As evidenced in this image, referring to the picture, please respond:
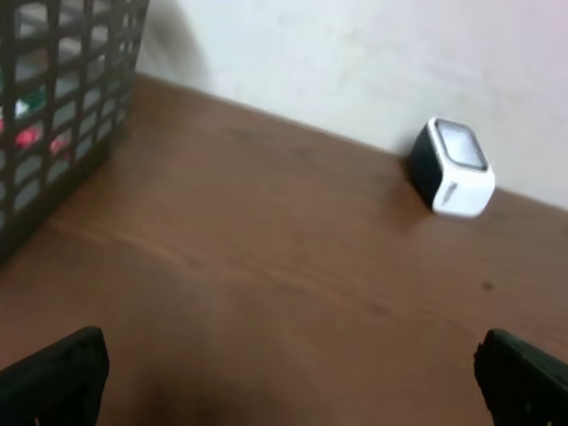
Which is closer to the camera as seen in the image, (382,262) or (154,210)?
(154,210)

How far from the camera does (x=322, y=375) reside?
0.905ft

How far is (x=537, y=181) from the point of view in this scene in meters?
0.65

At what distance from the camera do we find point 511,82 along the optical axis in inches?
21.84

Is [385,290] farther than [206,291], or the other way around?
[385,290]

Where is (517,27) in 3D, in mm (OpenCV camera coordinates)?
(318, -252, 513)

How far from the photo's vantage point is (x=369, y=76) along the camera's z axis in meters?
0.57

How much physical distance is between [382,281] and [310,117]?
1.068 ft

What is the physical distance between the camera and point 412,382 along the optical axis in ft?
0.96

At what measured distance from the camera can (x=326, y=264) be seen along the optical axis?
0.37m

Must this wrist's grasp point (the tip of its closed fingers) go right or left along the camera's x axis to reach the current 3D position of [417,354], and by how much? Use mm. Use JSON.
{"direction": "right", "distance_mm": 110}

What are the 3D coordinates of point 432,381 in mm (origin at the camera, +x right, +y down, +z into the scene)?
(117, 133, 299)

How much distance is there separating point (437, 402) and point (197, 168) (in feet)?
1.06

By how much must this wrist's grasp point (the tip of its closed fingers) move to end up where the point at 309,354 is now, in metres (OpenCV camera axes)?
(0.019, 0.072, 0.192)

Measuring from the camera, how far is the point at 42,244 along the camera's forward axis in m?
0.29

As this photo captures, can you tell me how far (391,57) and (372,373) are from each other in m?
0.44

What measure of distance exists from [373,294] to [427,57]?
37.2 centimetres

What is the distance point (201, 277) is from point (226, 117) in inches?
11.96

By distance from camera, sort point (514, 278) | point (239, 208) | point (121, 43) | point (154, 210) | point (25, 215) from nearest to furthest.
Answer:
point (25, 215)
point (121, 43)
point (154, 210)
point (239, 208)
point (514, 278)

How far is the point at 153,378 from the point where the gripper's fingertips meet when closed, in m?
0.18

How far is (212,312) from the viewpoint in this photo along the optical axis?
290mm

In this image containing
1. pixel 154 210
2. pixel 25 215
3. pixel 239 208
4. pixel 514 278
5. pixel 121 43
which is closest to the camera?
pixel 25 215

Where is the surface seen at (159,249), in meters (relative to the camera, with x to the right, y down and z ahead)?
(-0.105, 0.030, 0.324)

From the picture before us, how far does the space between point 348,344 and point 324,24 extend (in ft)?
1.41

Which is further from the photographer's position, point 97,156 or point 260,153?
point 260,153

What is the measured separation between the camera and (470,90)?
1.857ft

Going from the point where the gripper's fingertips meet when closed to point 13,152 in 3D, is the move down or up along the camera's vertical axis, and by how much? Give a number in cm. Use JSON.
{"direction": "up", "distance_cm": 6.8}
